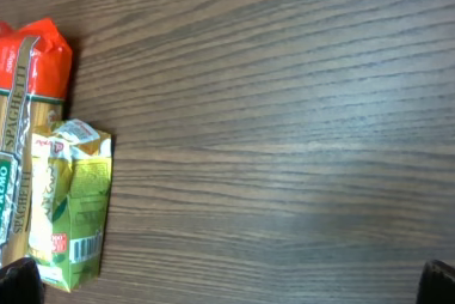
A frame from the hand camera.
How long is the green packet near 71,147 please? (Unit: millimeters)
138
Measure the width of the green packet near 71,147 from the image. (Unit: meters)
0.060
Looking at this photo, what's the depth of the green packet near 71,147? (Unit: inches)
12.5
